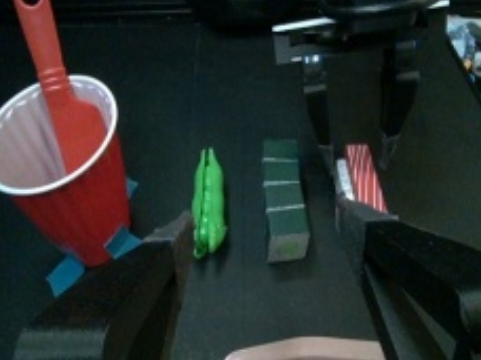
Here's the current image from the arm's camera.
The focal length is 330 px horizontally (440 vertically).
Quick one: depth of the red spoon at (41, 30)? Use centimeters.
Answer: 28.2 centimeters
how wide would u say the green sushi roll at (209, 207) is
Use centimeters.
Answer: 3.6 centimeters
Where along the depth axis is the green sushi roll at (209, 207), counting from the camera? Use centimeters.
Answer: 34.6 centimeters
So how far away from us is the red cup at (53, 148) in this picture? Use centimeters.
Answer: 32.2 centimeters
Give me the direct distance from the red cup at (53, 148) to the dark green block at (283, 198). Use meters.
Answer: 0.230 meters
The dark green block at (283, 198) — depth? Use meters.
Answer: 0.337 meters
